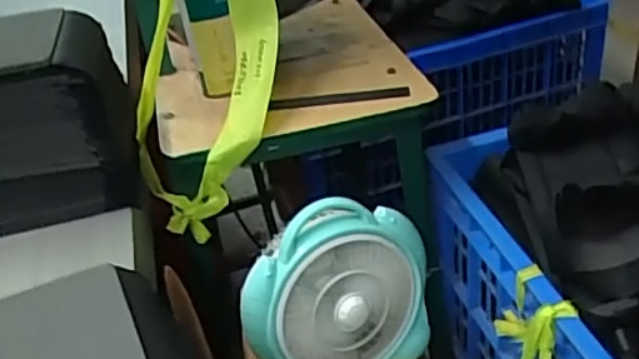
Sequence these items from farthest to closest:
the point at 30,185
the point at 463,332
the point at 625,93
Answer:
the point at 463,332 > the point at 625,93 > the point at 30,185

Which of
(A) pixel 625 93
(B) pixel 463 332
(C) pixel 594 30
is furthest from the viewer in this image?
(C) pixel 594 30

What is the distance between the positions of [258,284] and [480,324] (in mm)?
375

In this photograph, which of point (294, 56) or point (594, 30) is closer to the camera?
point (294, 56)

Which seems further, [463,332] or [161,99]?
[463,332]

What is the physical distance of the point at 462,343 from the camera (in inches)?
44.75

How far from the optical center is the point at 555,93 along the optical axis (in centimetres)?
176.8

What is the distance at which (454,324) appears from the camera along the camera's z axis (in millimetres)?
1156

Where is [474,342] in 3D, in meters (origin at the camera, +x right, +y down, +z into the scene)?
(0.230, 0.241, 1.072)

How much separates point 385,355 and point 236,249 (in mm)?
788

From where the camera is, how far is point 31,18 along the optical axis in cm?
74.0

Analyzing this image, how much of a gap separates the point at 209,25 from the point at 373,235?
322 millimetres

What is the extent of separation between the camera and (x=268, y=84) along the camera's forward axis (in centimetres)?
82.9

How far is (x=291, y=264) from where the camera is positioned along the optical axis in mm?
809

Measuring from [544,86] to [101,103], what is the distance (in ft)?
4.22

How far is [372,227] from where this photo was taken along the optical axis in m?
0.83

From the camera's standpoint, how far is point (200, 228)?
0.88m

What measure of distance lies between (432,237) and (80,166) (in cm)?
59.7

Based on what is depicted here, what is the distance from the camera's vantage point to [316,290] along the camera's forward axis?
0.84 meters

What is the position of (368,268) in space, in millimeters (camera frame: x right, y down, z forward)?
(56, 103, 833)

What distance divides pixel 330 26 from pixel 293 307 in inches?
17.39

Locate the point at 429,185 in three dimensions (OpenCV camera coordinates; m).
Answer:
(0.163, 0.009, 1.066)
